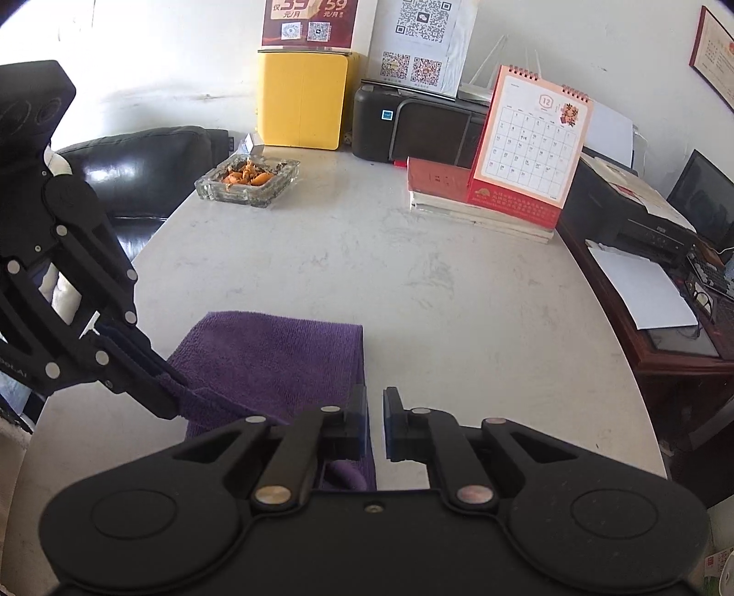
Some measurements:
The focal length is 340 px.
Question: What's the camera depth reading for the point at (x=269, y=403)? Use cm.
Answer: The depth is 25.1 cm.

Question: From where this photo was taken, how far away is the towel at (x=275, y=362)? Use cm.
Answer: The depth is 27.7 cm.

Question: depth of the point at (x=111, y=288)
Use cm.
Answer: I'd say 13.7 cm.

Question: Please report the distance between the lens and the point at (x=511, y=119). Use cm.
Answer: 44.0 cm, roughly.

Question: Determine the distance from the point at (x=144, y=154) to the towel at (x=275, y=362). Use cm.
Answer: Just about 84.2 cm.

